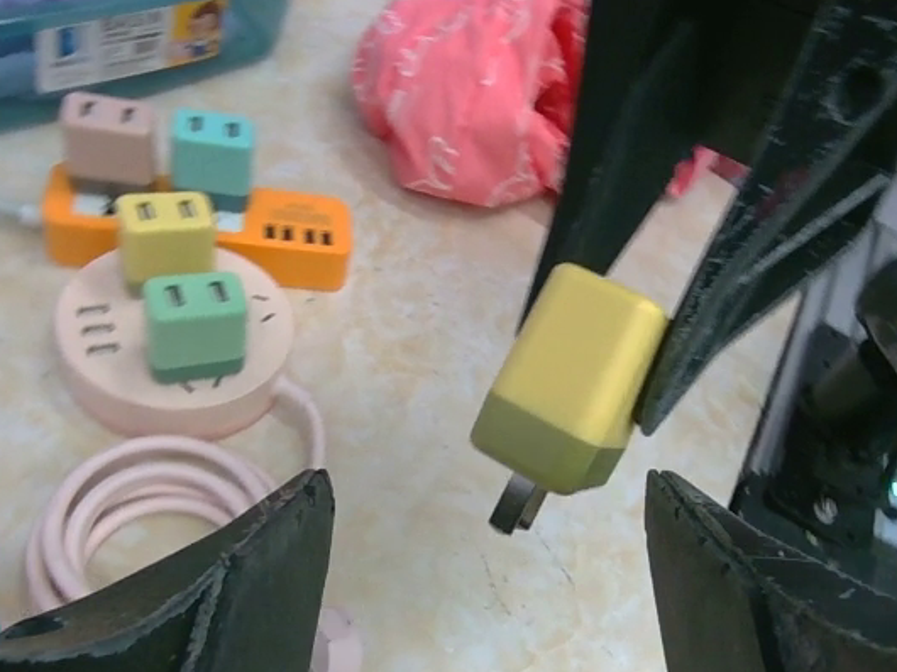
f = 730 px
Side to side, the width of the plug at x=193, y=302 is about 0.040 meters.
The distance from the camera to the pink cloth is 0.459 meters.
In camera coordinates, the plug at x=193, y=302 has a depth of 0.306 meters.
